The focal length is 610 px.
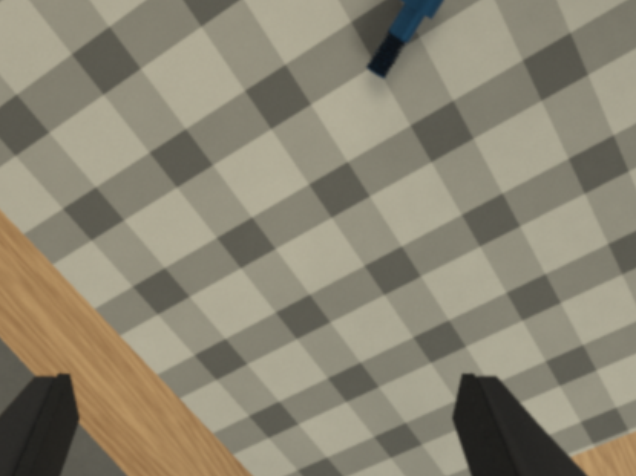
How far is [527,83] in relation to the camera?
0.208 meters

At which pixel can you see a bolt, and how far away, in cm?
[405, 25], 18.7 cm

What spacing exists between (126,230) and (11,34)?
7.9 centimetres

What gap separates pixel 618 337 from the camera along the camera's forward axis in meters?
0.263

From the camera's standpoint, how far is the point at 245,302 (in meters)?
0.246

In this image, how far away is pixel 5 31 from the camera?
190 millimetres

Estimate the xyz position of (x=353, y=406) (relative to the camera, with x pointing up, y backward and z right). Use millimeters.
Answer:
(-75, -276, 15)

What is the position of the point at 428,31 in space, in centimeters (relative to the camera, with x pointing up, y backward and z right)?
(6.7, -19.8, 3.6)

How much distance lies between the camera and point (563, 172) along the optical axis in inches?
8.85

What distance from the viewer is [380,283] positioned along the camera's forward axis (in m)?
0.245

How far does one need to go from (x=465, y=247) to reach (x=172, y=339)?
4.91 inches

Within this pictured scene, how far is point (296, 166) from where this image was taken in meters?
0.218

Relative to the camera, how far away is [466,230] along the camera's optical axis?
0.770 feet
